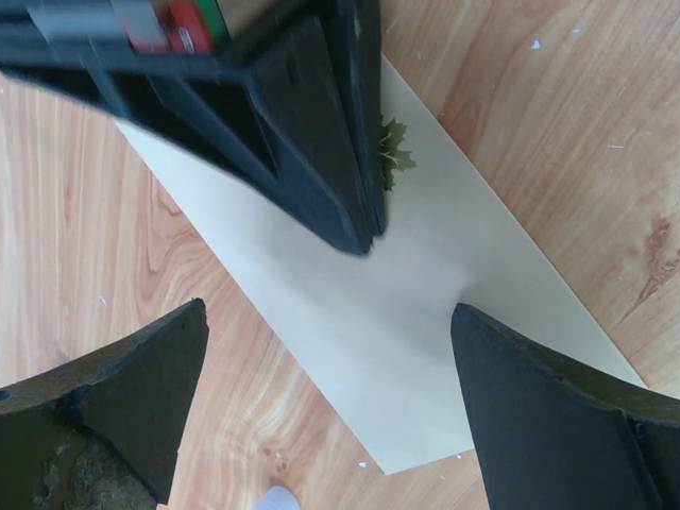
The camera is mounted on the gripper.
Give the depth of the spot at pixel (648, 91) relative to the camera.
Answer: 108 millimetres
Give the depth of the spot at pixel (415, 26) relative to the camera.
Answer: 129 millimetres
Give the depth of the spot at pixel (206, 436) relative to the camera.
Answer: 259 millimetres
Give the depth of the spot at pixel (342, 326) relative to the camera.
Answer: 180 millimetres
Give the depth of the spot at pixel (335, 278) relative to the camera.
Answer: 173 millimetres
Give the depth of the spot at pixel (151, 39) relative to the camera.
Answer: 75 millimetres
